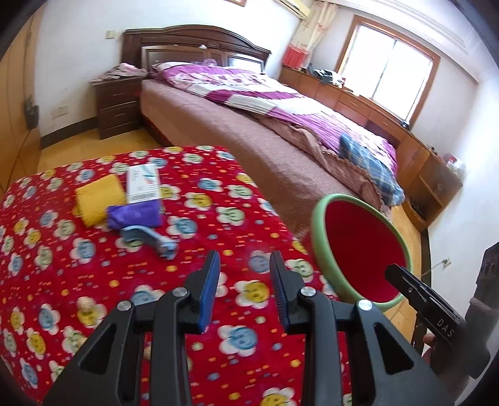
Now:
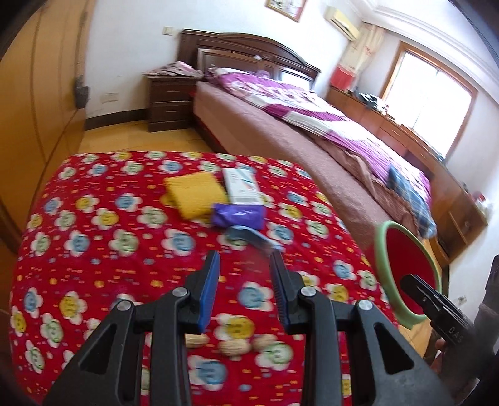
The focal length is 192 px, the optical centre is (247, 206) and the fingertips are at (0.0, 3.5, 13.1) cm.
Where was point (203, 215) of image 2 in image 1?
[104, 220]
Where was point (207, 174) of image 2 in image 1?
[112, 176]
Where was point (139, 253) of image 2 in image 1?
[53, 265]
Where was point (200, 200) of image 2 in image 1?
[100, 205]
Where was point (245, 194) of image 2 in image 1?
[144, 191]
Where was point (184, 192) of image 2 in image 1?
[88, 200]
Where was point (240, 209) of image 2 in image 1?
[133, 208]
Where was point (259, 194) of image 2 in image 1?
[161, 187]
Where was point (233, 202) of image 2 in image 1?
[129, 201]
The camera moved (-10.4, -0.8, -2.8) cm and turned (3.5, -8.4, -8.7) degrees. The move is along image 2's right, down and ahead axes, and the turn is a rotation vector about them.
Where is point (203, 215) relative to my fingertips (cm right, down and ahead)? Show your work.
Same point in image 1: (104, 220)
Lens distortion: too large to triangulate
Depth by eye ≈ 26.9 cm
Right of the camera = (x − centre x) × depth ÷ focal length = (203 − 247) × 26.9 ÷ 192 = -6.2 cm
Down from the camera = (y − centre y) × depth ÷ focal length = (215 − 206) × 26.9 ÷ 192 = 1.3 cm
From the fingertips = (right, down, depth) − fingertips = (-6.2, 1.3, 26.9) − (0.0, 3.5, 13.1) = (-6.2, -2.2, 13.8) cm
Would the fingertips close on that exact spot? no
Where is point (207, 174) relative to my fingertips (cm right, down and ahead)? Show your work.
Same point in image 1: (112, 176)
Lens distortion: too large to triangulate
Depth by eye ≈ 31.0 cm
Right of the camera ≈ -6.6 cm
Down from the camera ≈ -5.3 cm
From the fingertips = (right, down, depth) − fingertips = (-6.6, -5.3, 31.0) − (0.0, 3.5, 13.1) = (-6.6, -8.8, 17.9) cm
Would the fingertips close on that exact spot? no
